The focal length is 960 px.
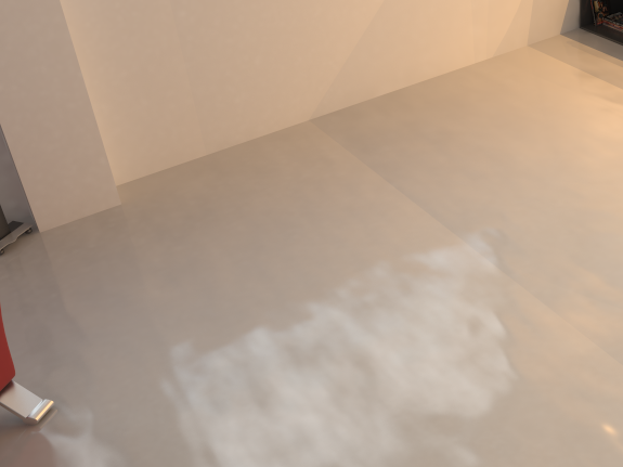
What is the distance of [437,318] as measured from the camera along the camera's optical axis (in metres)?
3.59

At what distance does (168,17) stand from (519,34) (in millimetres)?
2116

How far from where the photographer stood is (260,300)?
386 centimetres

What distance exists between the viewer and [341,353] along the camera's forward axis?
3498 mm

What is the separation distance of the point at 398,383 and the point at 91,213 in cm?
200

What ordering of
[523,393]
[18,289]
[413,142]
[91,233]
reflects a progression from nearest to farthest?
[523,393] < [18,289] < [91,233] < [413,142]

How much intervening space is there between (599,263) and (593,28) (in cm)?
242

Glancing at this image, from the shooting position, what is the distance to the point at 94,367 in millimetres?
3653

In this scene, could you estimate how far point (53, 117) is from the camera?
438 centimetres

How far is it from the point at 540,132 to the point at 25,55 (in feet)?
7.93

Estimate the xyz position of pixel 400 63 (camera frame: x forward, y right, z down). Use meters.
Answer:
(5.30, 0.49, -0.94)

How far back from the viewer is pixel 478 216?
163 inches

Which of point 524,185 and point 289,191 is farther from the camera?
point 289,191

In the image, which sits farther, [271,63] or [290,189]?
[271,63]

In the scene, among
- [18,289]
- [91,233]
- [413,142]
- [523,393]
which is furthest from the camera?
[413,142]

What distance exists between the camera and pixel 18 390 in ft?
11.3

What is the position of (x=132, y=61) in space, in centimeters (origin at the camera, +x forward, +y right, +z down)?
(464, -85, -82)

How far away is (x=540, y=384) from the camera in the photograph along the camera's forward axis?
3.20 meters

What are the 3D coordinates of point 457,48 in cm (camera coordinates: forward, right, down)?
(542, 83, -105)

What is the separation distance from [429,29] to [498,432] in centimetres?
285

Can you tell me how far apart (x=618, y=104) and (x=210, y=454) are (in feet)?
9.43

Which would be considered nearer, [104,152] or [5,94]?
[5,94]

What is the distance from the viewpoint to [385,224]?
165 inches
